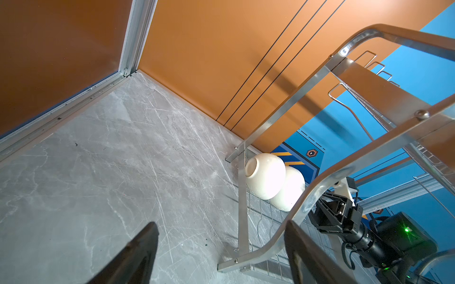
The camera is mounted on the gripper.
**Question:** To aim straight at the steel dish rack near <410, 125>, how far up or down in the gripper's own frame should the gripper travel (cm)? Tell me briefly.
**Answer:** Jog 3.1 cm up.

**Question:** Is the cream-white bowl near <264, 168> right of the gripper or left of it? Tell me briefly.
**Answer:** right

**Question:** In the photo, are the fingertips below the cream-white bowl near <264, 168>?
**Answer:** Yes.

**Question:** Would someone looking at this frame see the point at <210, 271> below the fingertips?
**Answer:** Yes.

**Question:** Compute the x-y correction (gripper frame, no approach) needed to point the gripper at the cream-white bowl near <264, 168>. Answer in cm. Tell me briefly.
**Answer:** Go 10.0 cm right and 14.0 cm down.

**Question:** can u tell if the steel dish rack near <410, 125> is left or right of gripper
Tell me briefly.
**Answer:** Should be right.

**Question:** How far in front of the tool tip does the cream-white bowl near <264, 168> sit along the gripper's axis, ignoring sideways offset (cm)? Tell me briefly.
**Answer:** Looks like 24.8 cm.

